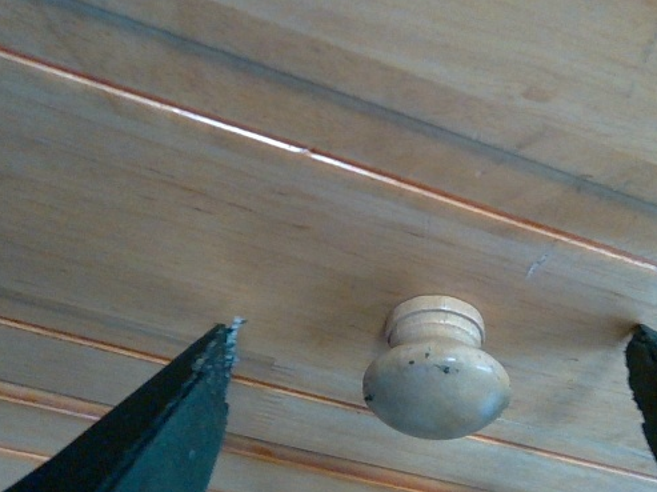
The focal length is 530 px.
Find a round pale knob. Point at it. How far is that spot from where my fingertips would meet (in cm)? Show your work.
Where the fingertips would meet: pixel (418, 338), depth ~ 10.0 cm
Round pale knob: pixel (436, 387), depth ~ 8.6 cm
Ahead = object depth - fingertip depth = 8.6 - 10.0 = -1.4 cm
Right of the fingertips ~ 0.2 cm
Down from the fingertips ~ 0.5 cm
Distance = sqrt(ahead**2 + right**2 + down**2) = sqrt((-1.4)**2 + 0.2**2 + 0.5**2) = 1.5 cm
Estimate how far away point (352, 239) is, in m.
0.09
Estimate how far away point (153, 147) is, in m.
0.08
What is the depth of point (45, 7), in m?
0.07
